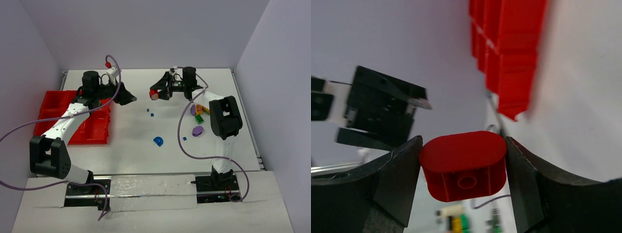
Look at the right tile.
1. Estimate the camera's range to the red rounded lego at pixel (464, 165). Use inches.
4.9 inches
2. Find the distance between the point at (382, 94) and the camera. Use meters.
0.283 meters
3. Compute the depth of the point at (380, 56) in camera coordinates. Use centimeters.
68.1 centimeters
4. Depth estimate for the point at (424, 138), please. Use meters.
0.960 meters
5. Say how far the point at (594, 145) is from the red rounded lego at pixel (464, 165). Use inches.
8.7 inches
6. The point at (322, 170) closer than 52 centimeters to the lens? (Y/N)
N
